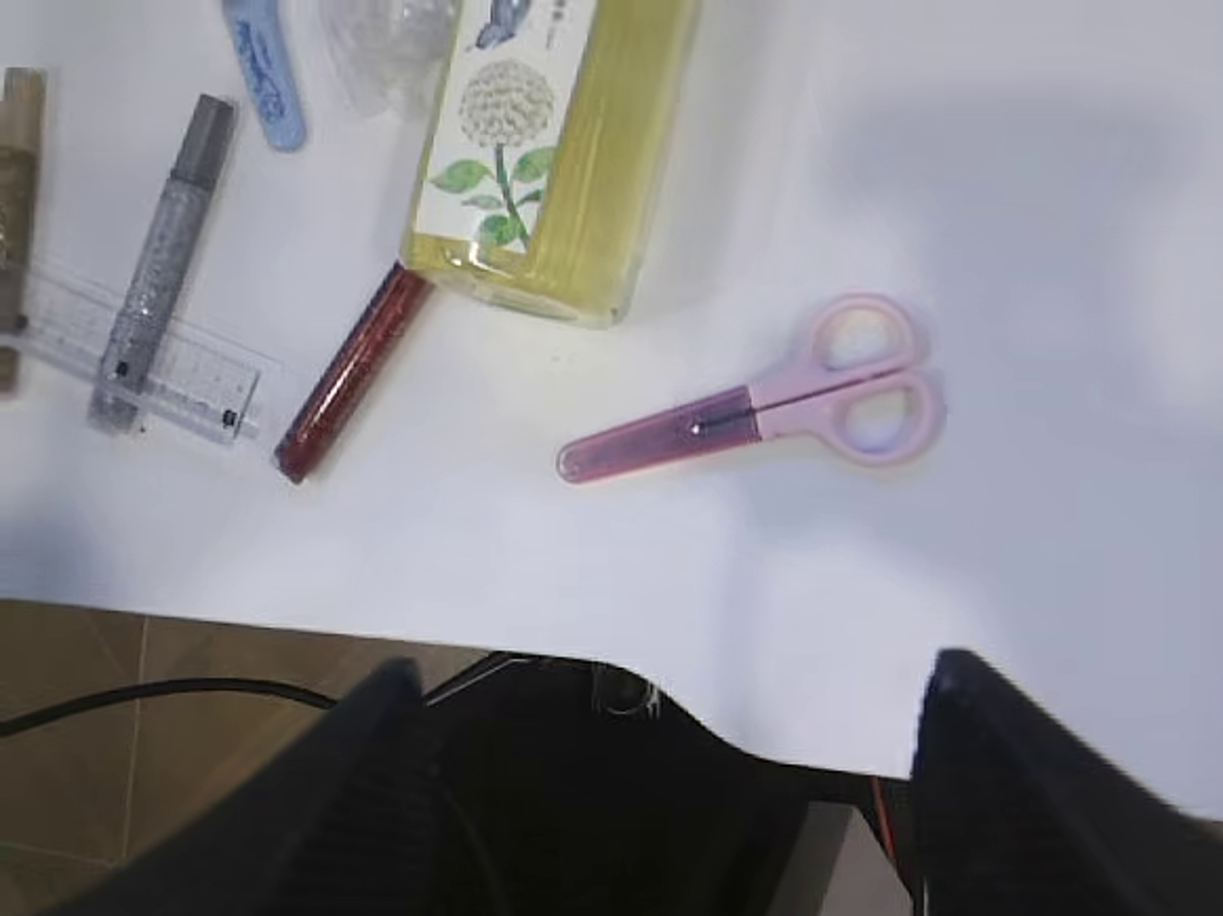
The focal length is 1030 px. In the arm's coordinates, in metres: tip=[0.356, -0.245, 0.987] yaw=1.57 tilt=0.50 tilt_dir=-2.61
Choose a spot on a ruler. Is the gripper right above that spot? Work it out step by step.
Ruler: at (146, 348)
Where the gripper would land: (835, 544)
Gap right in the image ≈ -0.255 m
Gap up in the image ≈ 0.071 m
Image right, in the arm's axes = (cos(yaw), sin(yaw)) = (cos(1.57), sin(1.57)) = (0.001, 1.000)
Image up, in the arm's axes = (-sin(yaw), cos(yaw)) = (-1.000, 0.001)
Move = gap right · image right + gap up · image up = -0.255 · (0.001, 1.000) + 0.071 · (-1.000, 0.001) = (-0.071, -0.255) m
Goal = tip + move = (0.356, -0.245) + (-0.071, -0.255) = (0.285, -0.500) m
Length of the move = √((-0.071)² + (-0.255)²) = 0.265 m
Lined up (within 0.02 m)? 0.265 ≥ 0.02, so no
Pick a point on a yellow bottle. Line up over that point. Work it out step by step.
Yellow bottle: at (548, 148)
Where the gripper would land: (835, 544)
Gap right in the image ≈ -0.075 m
Gap up in the image ≈ 0.115 m
Image right, in the arm's axes = (cos(yaw), sin(yaw)) = (cos(1.57), sin(1.57)) = (0.001, 1.000)
Image up, in the arm's axes = (-sin(yaw), cos(yaw)) = (-1.000, 0.001)
Move = gap right · image right + gap up · image up = -0.075 · (0.001, 1.000) + 0.115 · (-1.000, 0.001) = (-0.115, -0.075) m
Goal = tip + move = (0.356, -0.245) + (-0.115, -0.075) = (0.241, -0.320) m
Length of the move = √((-0.115)² + (-0.075)²) = 0.137 m
Lined up already (within 0.02 m)? 0.137 ≥ 0.02, so no
